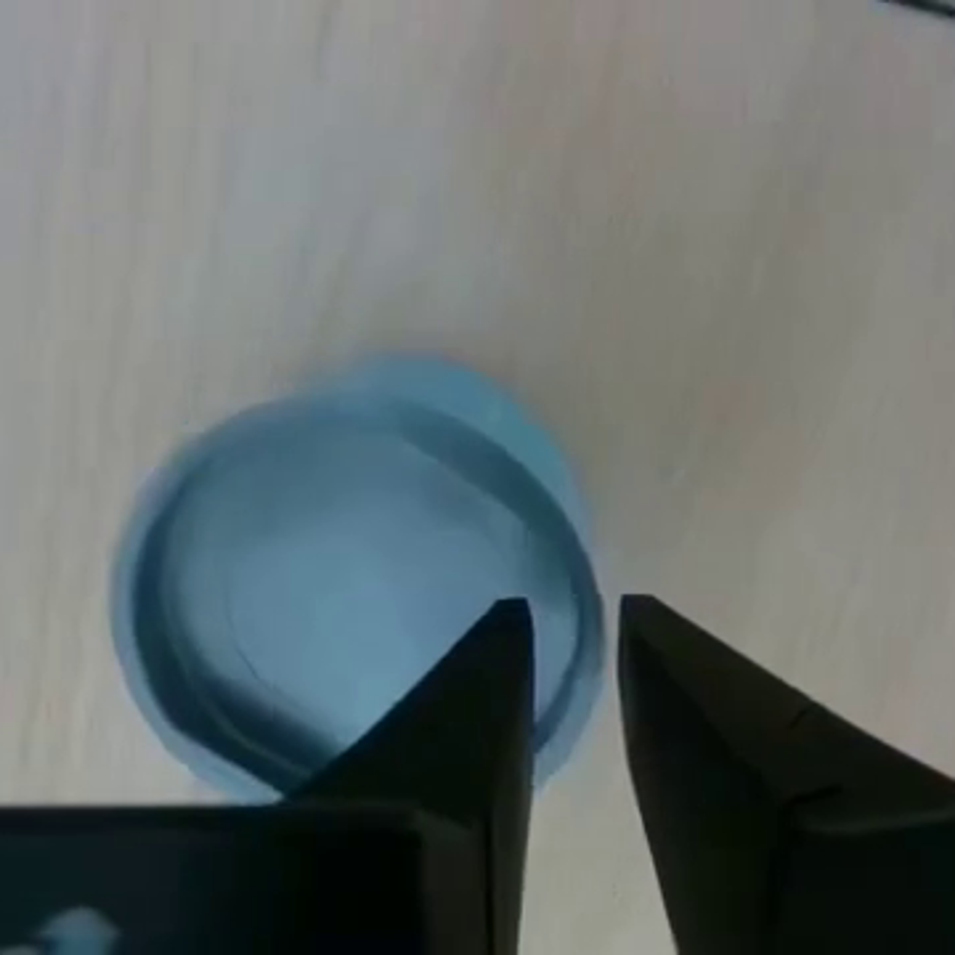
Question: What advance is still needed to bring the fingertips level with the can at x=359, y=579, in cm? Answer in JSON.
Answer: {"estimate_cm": 2.1}

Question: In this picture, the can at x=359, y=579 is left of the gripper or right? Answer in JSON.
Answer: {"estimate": "left"}

